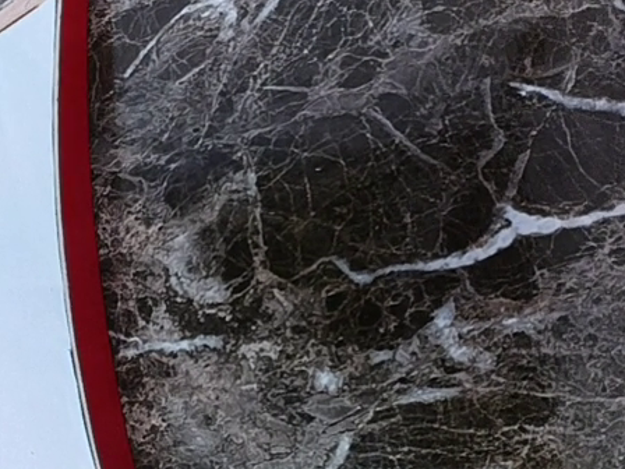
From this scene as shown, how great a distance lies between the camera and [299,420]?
15.2 cm

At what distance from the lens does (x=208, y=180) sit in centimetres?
17.2

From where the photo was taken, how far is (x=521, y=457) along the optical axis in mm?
132

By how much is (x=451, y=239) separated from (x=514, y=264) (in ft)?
0.07

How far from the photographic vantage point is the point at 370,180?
15.6 centimetres

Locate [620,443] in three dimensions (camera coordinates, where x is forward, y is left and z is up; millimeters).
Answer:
(123, -100, -66)

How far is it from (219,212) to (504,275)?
9.9 centimetres

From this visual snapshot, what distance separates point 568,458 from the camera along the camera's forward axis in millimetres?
127

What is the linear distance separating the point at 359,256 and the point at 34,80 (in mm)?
162

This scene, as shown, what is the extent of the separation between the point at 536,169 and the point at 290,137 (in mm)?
83

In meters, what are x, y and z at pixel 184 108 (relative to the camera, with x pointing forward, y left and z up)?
(0.179, 0.050, 0.050)

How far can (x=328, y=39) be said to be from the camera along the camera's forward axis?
166 millimetres

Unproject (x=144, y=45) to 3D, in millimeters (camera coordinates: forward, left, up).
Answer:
(189, 72, 83)

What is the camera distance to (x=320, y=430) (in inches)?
5.91

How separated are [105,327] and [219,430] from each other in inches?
2.45

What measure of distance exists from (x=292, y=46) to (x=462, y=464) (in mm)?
157

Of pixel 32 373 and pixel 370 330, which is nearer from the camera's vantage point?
pixel 370 330

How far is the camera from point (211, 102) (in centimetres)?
17.6

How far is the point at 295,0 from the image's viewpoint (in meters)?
0.17
